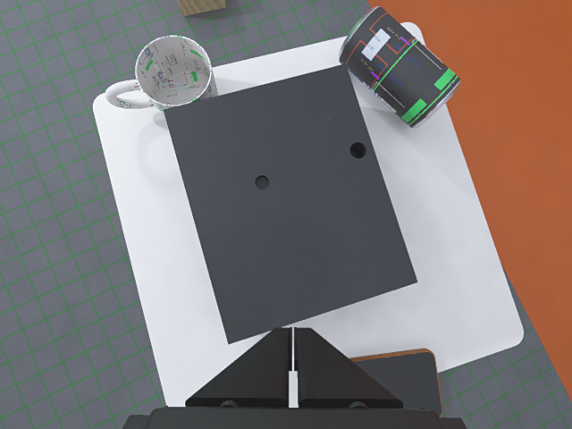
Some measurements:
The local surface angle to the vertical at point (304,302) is 90 deg.
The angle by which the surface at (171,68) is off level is 87 deg.
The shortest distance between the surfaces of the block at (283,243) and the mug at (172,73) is 6 mm.
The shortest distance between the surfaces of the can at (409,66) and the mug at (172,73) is 139 mm.
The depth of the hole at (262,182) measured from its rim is 9 mm.
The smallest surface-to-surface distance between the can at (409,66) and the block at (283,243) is 30 mm.
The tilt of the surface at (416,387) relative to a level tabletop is 0 deg.
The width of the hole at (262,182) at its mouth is 13 mm.
